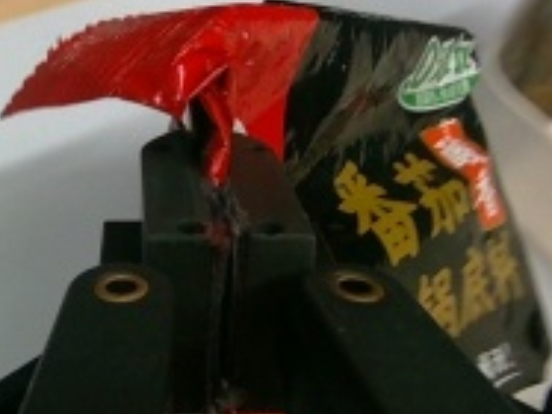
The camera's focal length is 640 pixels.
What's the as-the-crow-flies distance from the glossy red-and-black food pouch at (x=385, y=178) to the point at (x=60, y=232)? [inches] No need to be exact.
approximately 5 inches

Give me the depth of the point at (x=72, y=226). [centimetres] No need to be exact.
approximately 22 centimetres

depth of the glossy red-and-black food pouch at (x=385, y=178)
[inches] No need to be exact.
approximately 6 inches

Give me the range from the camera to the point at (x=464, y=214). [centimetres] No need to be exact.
approximately 16 centimetres

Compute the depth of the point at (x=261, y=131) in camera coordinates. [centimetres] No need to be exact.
approximately 12 centimetres

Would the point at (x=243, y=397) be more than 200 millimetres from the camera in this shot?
no

